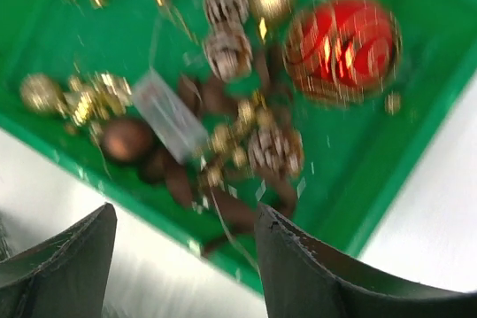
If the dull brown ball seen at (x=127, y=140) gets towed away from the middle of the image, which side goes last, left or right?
right
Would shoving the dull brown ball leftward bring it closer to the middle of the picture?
no
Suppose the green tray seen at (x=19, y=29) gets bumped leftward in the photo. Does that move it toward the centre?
no
